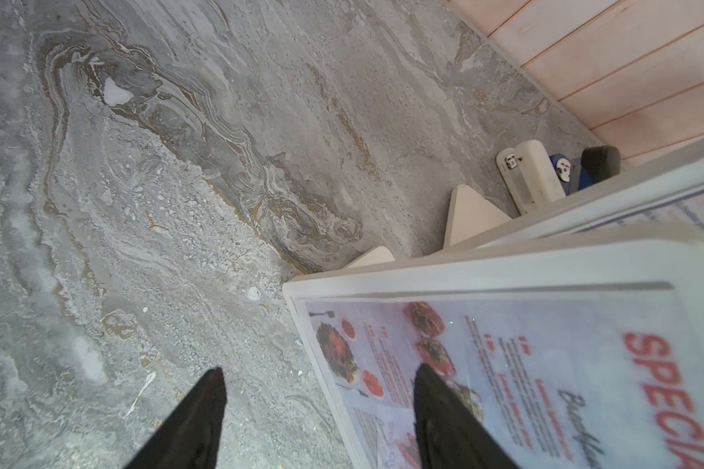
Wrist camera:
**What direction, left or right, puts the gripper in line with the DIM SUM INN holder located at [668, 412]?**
Right

